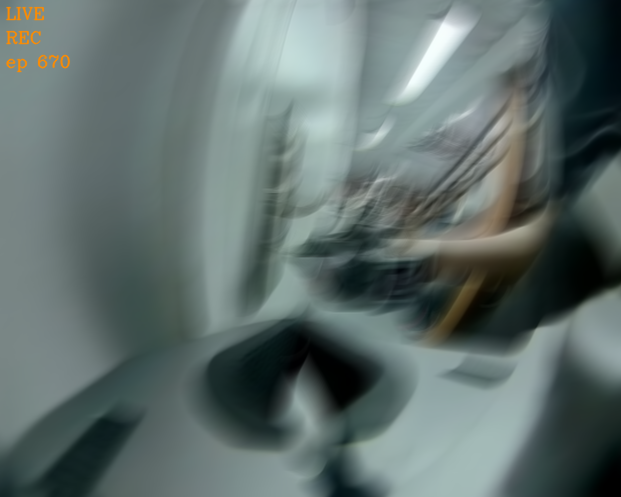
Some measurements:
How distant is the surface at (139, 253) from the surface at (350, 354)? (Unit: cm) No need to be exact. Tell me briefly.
Approximately 12 centimetres.
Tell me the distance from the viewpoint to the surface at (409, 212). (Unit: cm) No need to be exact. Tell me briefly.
Roughly 289 centimetres.
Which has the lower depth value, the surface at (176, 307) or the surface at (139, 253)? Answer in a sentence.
The surface at (139, 253) sits closer.
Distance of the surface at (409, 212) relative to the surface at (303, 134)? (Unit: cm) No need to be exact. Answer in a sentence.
My estimate is 315 centimetres.
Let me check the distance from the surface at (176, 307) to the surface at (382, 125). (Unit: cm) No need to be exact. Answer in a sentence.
The distance is about 322 centimetres.
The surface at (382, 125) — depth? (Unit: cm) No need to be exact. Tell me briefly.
Roughly 229 centimetres from the viewpoint.
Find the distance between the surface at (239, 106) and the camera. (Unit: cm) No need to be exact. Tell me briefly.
About 9 centimetres.
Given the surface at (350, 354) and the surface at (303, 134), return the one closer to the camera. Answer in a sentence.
The nearer one is the surface at (350, 354).
